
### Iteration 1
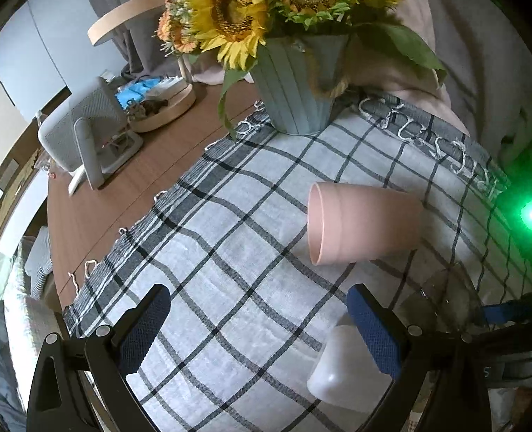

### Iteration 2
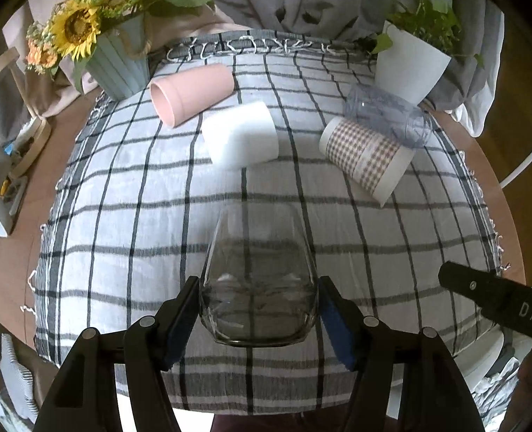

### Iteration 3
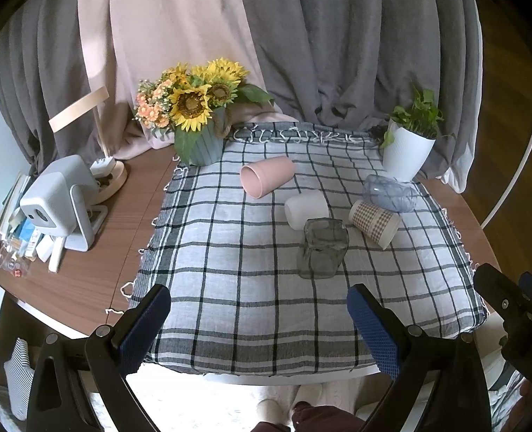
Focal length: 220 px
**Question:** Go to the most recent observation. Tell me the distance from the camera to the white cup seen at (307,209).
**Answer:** Approx. 365 mm.

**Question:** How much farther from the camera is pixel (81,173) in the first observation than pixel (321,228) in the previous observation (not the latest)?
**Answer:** 147 mm.

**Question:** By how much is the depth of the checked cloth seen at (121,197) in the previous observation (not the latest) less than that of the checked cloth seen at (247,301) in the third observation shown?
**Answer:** 95 mm.

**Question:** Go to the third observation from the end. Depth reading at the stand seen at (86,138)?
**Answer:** Approx. 247 mm.

